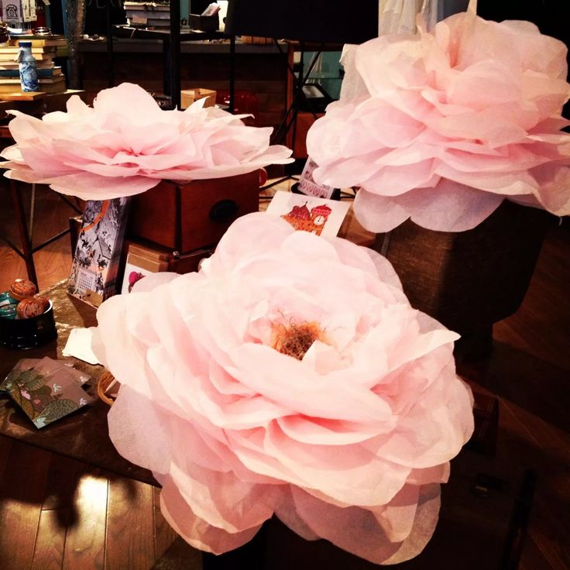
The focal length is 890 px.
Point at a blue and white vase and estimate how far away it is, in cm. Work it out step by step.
Pixel: (27, 67)
Edges: (24, 42), (30, 90)
Apparent size = sqrt((30 - 24)^2 + (90 - 42)^2) = 48 px
Actual size ≈ 15.9 cm
Depth = focal length * actual size / apparent size = 890 * 15.9 / 48 = 294.8 cm
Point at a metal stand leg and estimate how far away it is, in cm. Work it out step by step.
Pixel: (23, 232)
Edges: (12, 180), (36, 286)
Apparent size = sqrt((36 - 12)^2 + (286 - 180)^2) = 109 px
Actual size ≈ 26.0 cm
Depth = focal length * actual size / apparent size = 890 * 26.0 / 109 = 212.3 cm
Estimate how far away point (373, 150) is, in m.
1.257
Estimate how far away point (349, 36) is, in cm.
145.9
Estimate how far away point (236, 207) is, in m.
1.477
